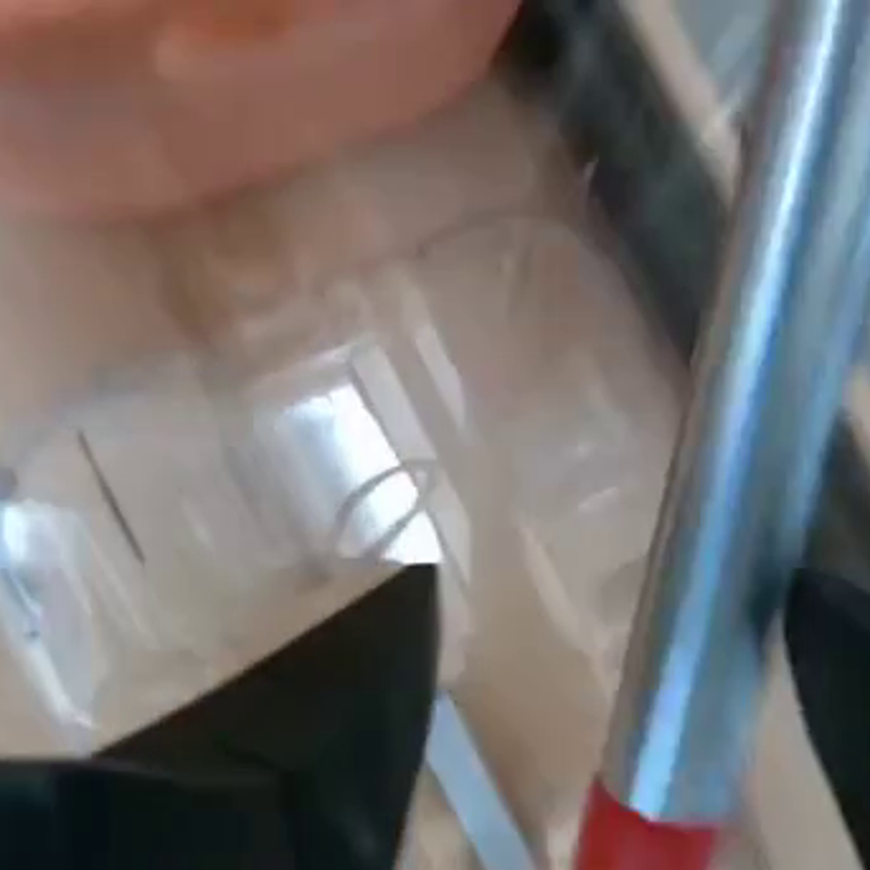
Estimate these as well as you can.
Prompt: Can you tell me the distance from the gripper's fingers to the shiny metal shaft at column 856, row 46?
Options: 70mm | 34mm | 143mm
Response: 70mm

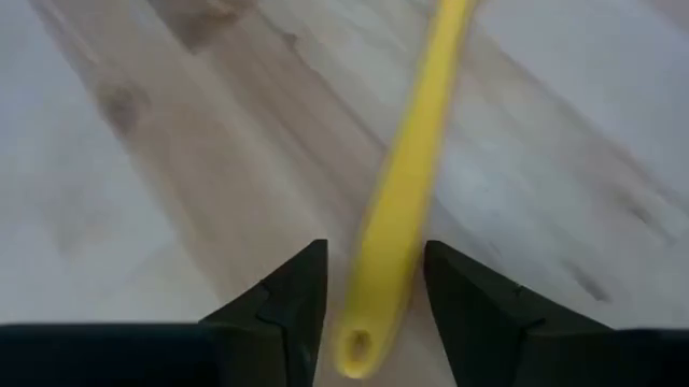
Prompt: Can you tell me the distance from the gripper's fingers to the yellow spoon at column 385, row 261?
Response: 4mm

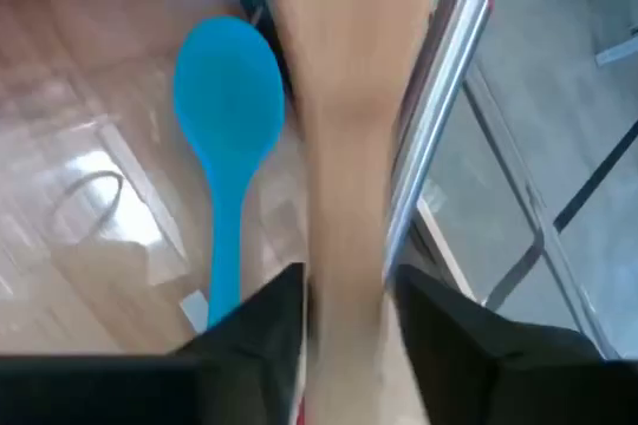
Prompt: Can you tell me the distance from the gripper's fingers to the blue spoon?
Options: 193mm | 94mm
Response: 94mm

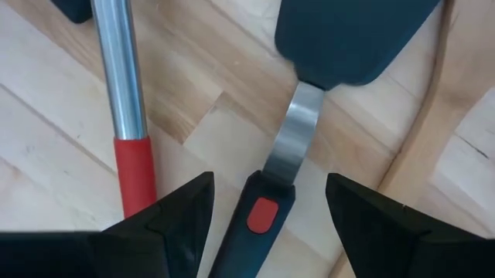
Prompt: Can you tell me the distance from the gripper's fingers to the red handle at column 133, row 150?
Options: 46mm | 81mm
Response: 81mm

